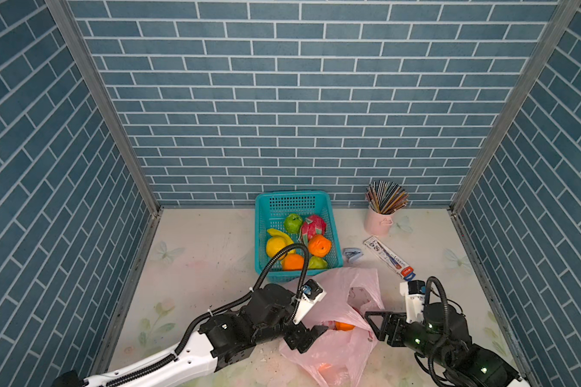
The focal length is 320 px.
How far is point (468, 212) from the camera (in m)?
1.211
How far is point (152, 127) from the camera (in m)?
1.011
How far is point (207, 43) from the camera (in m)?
0.823
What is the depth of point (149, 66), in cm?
86.5
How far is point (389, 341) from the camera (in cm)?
66.4
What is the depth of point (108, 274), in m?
0.979
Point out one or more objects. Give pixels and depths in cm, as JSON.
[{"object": "pink metal pencil bucket", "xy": [377, 224], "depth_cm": 110.1}]
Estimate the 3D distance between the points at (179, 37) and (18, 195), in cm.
53.1
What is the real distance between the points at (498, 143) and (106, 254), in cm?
127.5
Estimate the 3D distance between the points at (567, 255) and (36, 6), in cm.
135.4
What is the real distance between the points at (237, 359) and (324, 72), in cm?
76.4
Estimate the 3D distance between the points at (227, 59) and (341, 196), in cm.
60.7
